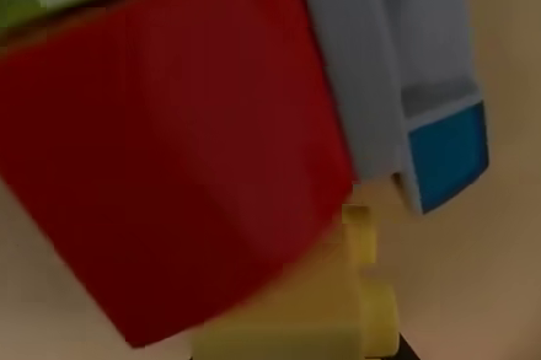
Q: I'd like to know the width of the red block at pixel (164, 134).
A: 34 mm
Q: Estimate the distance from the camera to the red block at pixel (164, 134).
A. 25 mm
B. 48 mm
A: B
